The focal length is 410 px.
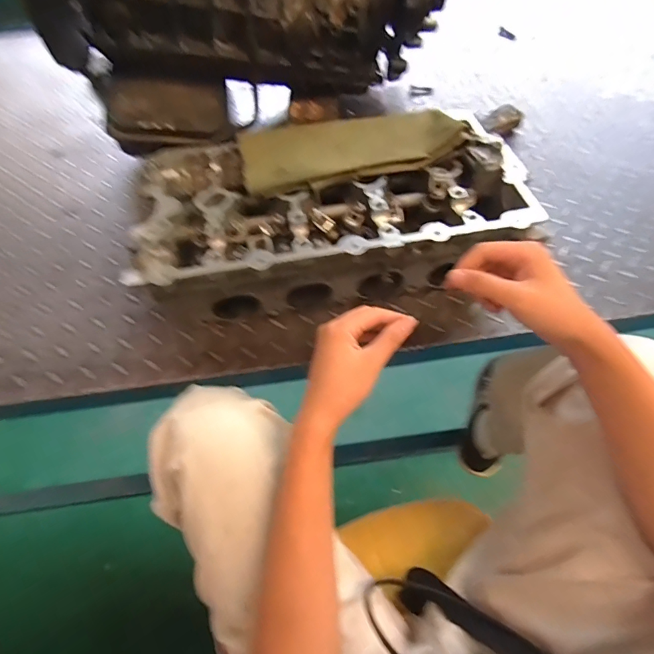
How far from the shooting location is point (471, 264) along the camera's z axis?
0.369 m

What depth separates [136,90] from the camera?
27.06 inches

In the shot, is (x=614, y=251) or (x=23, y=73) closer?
(x=614, y=251)

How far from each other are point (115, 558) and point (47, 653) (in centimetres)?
20.3

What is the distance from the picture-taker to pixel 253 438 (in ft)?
1.266

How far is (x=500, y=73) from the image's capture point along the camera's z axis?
2.881ft

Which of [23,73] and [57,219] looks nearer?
[57,219]

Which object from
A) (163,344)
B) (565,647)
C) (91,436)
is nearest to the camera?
(565,647)

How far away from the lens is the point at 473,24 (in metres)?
0.956

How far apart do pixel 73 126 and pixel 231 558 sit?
2.893 ft

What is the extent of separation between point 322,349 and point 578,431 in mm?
265

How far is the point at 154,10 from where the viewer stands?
0.622m

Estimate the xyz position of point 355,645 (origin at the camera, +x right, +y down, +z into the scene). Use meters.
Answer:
(0.026, 0.298, 0.383)

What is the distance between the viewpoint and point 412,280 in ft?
1.771

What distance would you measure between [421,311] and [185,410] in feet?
1.029

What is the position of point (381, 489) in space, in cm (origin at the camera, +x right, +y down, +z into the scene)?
(13.4, 40.3, 101.4)

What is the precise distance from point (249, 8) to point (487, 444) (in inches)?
32.77

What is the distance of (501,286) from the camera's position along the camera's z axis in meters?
0.345

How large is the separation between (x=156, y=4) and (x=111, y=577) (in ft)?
3.877

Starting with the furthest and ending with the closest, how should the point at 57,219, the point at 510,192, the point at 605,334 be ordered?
the point at 57,219 → the point at 510,192 → the point at 605,334

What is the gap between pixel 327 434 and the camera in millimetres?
346

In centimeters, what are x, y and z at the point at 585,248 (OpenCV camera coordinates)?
(37.2, -11.3, 58.7)

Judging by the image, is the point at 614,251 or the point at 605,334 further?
the point at 614,251
